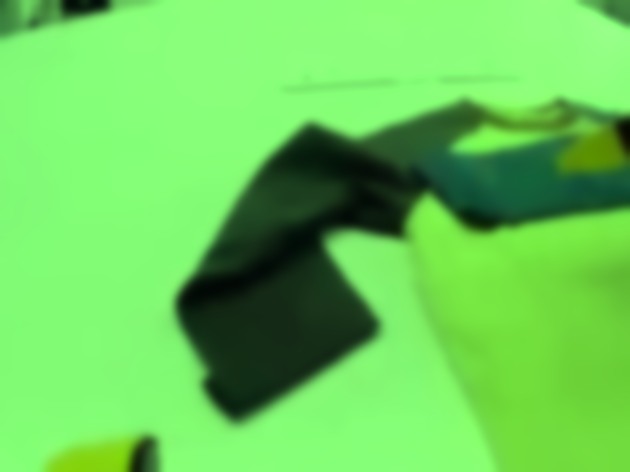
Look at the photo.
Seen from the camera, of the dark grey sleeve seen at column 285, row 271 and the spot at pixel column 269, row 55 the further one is the spot at pixel column 269, row 55.
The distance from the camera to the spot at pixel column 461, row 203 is 32.9 centimetres.
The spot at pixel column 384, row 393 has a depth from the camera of 23.0 centimetres.
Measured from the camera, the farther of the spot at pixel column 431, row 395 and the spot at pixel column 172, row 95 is the spot at pixel column 172, row 95.
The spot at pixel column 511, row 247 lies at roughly 29.7 centimetres from the camera.
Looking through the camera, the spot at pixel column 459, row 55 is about 61.3 centimetres away.
